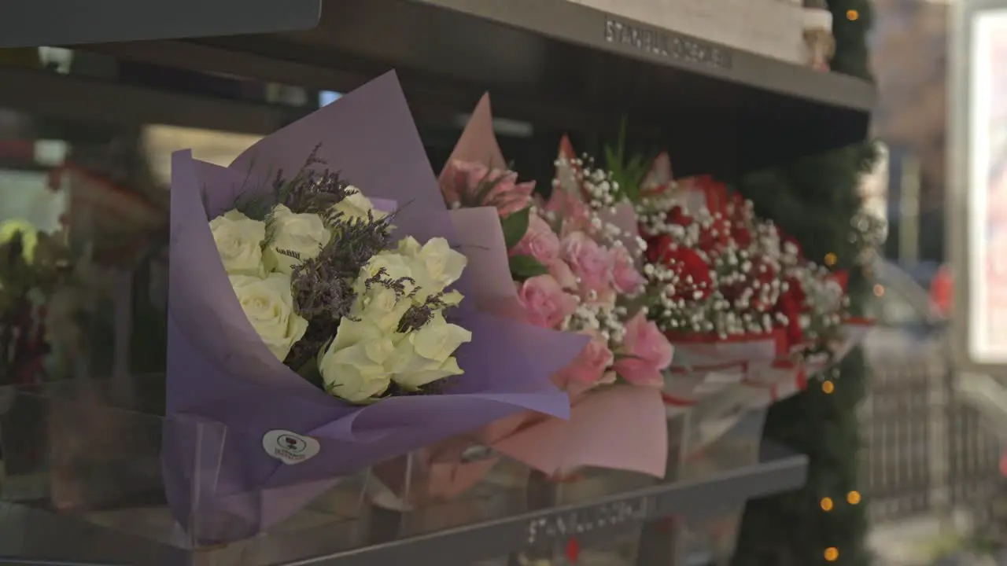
The segment joining the pink wrapping paper at pixel column 588, row 409 and the bouquet wrapped in paper at pixel column 328, row 319 has a length of 1.3 feet.
The segment joining the white flower cluster at pixel column 373, row 305 and the purple wrapping paper at pixel column 271, row 391 has a length of 0.4 feet.
The segment joining the bouquet of pink roses at pixel column 573, row 299 and the red rose bouquet at pixel column 735, row 293 has a length of 1.4 feet.
The segment joining pixel column 690, row 352 and pixel column 548, row 280 has a length of 1.1 feet.
The segment joining pixel column 710, row 164 and pixel column 592, row 402 has a length of 2.8 feet.
Given pixel column 710, row 164 and the red rose bouquet at pixel column 735, row 293, the farther one from the lens is pixel column 710, row 164.
Depth comparison of the pink wrapping paper at pixel column 588, row 409 and the bouquet wrapped in paper at pixel column 328, row 319: the farther is the pink wrapping paper.
